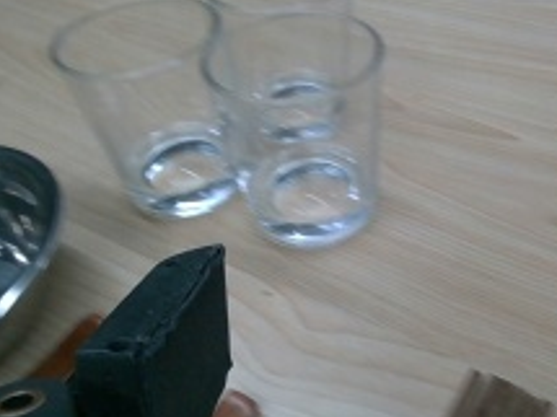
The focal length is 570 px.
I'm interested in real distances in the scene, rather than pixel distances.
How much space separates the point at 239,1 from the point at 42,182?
129 millimetres

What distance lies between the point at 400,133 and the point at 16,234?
203mm

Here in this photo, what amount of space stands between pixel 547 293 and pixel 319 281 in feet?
0.327

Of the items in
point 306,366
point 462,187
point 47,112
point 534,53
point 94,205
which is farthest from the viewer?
point 47,112

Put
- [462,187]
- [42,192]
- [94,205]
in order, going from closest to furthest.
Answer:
[42,192]
[462,187]
[94,205]

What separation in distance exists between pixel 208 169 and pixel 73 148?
10.9 cm

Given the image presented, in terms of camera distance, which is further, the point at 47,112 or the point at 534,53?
the point at 47,112

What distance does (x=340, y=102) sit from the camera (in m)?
0.213

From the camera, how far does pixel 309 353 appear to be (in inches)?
8.90

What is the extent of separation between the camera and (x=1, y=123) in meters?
0.385

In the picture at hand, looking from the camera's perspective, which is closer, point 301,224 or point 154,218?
point 301,224

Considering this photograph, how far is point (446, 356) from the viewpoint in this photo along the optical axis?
0.701ft

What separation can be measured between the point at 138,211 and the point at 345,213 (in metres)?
0.112

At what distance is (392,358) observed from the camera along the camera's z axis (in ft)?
0.713

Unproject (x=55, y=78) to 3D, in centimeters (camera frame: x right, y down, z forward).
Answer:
(-15.0, -8.8, 41.7)

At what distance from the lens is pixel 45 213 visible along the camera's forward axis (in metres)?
0.254

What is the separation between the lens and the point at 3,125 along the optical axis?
382 millimetres

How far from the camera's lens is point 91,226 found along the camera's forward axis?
0.988 ft

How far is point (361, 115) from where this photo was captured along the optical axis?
225 millimetres

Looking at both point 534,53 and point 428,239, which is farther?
point 534,53

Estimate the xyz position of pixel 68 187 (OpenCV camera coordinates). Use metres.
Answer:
(-0.113, -0.011, 0.327)

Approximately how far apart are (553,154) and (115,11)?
0.233 metres

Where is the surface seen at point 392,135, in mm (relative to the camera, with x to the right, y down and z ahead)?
(66, -41, 320)
